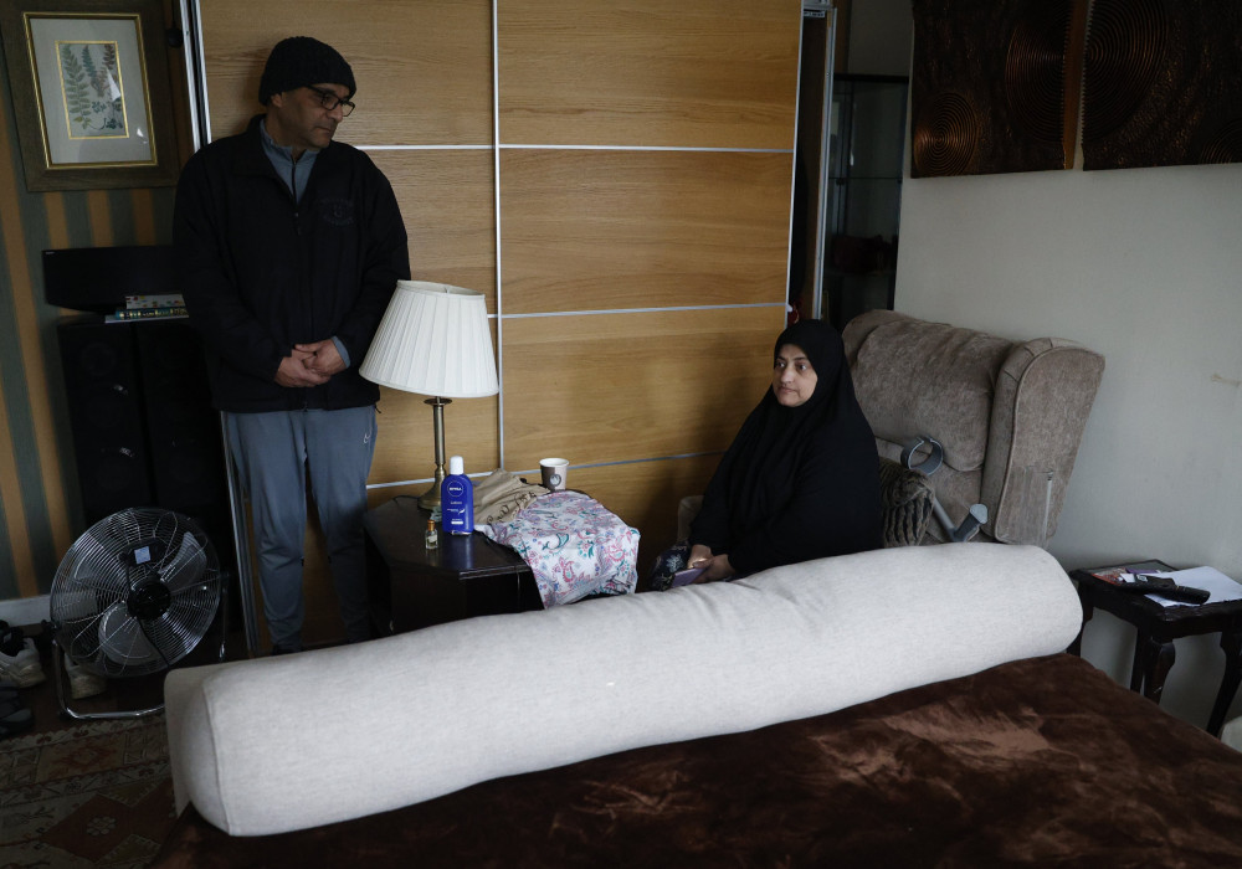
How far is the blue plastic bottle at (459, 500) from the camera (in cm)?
237.9
